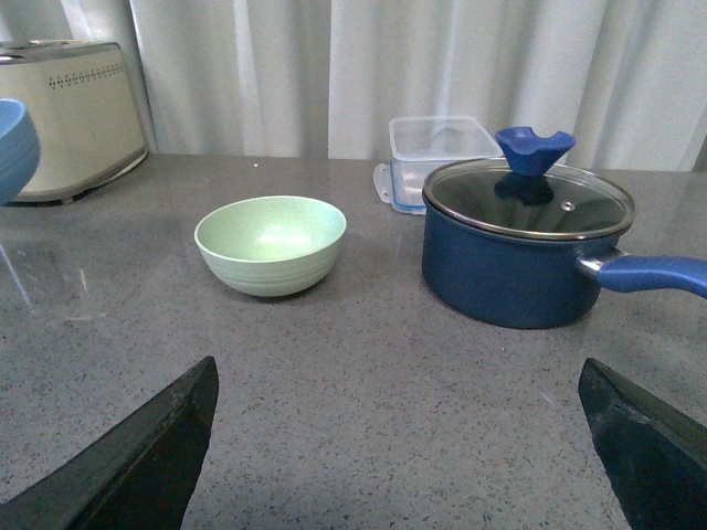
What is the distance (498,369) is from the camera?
0.308 m

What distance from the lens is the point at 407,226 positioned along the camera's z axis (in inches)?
20.09

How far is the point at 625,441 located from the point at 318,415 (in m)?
0.212

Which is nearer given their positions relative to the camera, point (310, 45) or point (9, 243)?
point (9, 243)

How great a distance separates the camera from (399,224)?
0.514 meters

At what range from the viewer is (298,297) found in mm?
385

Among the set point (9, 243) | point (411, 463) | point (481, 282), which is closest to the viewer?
point (411, 463)

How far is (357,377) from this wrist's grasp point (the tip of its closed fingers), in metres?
0.209

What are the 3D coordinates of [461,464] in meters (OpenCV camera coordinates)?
(0.059, 0.108, 0.243)

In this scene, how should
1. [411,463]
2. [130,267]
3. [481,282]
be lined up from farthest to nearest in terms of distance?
[130,267]
[481,282]
[411,463]

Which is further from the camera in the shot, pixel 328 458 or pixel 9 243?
pixel 9 243

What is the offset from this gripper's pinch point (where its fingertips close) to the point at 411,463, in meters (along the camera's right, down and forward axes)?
(0.024, 0.085, 0.144)

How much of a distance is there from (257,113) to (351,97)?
15.6 centimetres

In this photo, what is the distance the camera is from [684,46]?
1.981 ft

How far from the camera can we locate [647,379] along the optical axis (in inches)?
11.81

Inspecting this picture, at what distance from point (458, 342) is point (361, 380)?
84mm

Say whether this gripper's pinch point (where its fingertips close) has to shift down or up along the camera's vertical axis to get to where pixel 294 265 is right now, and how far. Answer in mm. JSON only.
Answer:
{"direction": "up", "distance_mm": 26}

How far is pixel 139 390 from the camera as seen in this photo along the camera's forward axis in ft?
0.966

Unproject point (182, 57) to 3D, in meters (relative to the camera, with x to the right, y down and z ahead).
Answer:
(-0.264, -0.328, 0.673)

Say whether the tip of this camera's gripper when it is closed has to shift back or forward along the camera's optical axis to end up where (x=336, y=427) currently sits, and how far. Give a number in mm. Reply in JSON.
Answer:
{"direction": "forward", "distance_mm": 166}

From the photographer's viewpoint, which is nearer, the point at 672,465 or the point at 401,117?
the point at 672,465

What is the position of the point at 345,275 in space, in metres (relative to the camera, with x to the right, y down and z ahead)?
(-0.008, 0.005, 0.418)

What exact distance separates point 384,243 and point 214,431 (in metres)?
0.271

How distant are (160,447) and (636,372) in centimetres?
32.8

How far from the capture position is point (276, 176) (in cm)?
67.4

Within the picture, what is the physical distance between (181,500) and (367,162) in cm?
66.8

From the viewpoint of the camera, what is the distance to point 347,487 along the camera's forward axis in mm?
232
